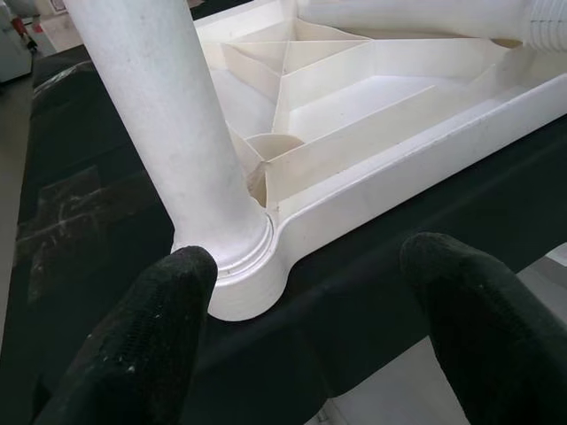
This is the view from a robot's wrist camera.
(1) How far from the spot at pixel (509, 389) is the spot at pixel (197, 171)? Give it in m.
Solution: The distance is about 0.13 m.
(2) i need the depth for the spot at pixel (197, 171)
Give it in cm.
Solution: 16 cm.
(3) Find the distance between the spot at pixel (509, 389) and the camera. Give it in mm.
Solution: It's about 62 mm away.
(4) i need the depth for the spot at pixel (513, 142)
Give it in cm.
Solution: I'd say 26 cm.
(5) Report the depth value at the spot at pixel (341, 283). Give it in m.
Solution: Roughly 0.21 m from the viewpoint.
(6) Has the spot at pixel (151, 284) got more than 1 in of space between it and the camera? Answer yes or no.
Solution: yes
